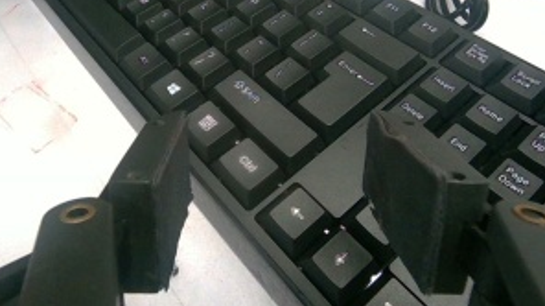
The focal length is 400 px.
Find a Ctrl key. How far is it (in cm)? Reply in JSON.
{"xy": [247, 170], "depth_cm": 13.9}
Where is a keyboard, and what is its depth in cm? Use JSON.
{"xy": [238, 32], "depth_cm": 17.9}
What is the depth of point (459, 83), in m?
0.15
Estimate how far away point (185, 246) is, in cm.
14.5
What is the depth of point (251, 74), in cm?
16.7
